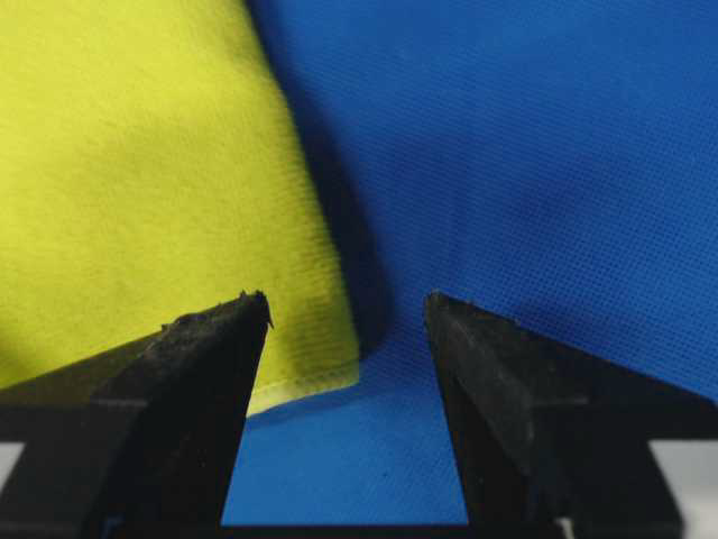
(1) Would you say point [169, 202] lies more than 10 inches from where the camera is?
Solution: no
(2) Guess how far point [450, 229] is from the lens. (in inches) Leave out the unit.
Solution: 8.2
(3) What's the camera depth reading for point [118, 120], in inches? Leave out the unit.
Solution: 8.0
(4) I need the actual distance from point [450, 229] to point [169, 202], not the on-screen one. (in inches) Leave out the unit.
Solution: 3.1
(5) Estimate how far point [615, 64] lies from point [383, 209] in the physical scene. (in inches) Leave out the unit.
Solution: 3.0
